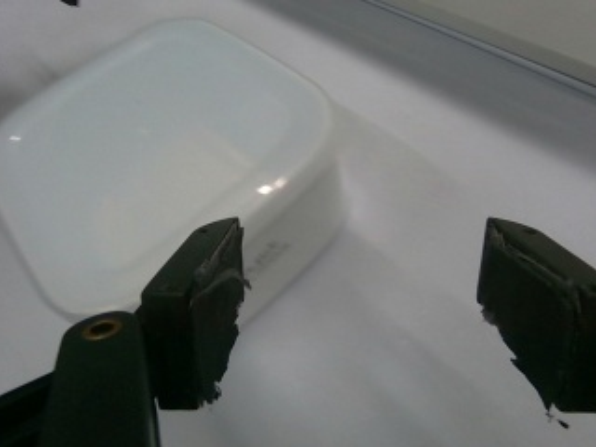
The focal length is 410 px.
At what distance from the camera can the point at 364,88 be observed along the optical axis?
0.766 ft

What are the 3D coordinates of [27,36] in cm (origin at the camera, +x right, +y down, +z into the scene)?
(-22.1, -15.4, 34.7)

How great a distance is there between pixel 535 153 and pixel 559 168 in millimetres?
13

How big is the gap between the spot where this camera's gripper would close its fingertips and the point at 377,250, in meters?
0.071

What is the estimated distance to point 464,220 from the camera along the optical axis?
177mm

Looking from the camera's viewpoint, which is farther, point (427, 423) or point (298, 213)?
point (298, 213)

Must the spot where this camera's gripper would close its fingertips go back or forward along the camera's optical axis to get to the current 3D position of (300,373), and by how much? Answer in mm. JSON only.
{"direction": "forward", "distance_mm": 49}

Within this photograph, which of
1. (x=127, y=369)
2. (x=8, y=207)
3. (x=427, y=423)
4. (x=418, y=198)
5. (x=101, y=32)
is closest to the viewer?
(x=127, y=369)

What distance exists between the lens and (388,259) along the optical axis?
176mm

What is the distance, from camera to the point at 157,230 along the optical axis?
21.2 centimetres

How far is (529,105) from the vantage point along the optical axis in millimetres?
200

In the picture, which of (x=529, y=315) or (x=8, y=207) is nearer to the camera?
(x=529, y=315)

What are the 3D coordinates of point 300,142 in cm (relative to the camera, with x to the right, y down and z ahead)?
(0.2, -4.4, 22.2)

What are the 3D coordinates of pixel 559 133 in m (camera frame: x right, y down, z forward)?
(0.128, -0.044, 0.188)

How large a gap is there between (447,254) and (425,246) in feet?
0.033

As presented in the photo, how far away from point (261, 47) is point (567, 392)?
0.867ft

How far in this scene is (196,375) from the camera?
0.229 feet

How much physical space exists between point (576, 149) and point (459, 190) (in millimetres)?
59

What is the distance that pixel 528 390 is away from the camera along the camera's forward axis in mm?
138

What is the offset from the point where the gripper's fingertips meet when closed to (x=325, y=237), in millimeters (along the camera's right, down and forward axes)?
(-4, 0, 78)

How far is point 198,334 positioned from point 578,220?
0.548ft

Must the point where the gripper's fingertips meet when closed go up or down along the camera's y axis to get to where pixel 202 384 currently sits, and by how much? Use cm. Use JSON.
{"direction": "down", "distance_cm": 2.1}

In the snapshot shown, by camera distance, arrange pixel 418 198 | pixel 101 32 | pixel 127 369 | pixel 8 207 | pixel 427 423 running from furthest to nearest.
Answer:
pixel 101 32, pixel 8 207, pixel 418 198, pixel 427 423, pixel 127 369

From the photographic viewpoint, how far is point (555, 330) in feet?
0.226

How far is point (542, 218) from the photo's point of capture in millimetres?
168

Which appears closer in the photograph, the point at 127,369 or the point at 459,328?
the point at 127,369

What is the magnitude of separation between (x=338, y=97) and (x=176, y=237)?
119mm
